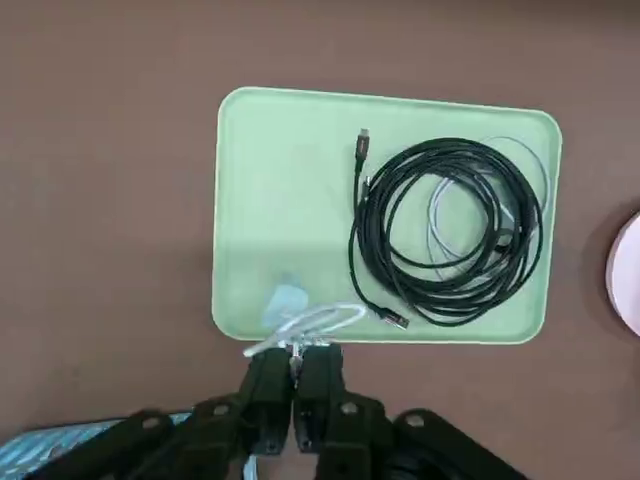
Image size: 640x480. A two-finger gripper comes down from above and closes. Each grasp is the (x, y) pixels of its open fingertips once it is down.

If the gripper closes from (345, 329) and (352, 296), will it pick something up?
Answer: Yes

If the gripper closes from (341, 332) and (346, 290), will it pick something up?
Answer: Yes

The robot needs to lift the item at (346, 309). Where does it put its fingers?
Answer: [[344, 331], [353, 293]]

